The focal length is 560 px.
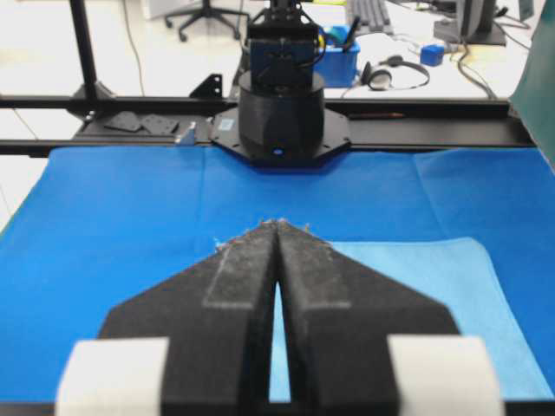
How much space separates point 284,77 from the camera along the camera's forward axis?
2.355 feet

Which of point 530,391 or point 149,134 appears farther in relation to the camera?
point 149,134

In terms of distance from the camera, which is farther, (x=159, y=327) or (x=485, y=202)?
(x=485, y=202)

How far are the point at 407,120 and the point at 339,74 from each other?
12.75 inches

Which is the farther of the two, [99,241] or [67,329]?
[99,241]

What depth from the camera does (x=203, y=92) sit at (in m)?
0.946

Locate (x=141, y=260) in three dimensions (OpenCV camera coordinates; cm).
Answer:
(-14.1, 4.7, 59.9)

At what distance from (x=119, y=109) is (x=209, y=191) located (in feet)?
1.014

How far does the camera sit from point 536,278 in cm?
58.3

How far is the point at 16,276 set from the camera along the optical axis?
57.4cm

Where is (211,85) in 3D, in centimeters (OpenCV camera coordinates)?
(-10.5, -21.8, 94.0)

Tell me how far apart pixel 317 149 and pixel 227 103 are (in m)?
0.218

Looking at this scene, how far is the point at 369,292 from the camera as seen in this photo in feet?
0.316

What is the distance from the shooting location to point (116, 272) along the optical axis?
0.582m

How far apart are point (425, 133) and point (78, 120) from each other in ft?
1.848

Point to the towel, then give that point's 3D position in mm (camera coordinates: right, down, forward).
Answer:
(434, 287), at (28, 12, 98)

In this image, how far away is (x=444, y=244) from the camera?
2.062 feet

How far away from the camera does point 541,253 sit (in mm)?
619
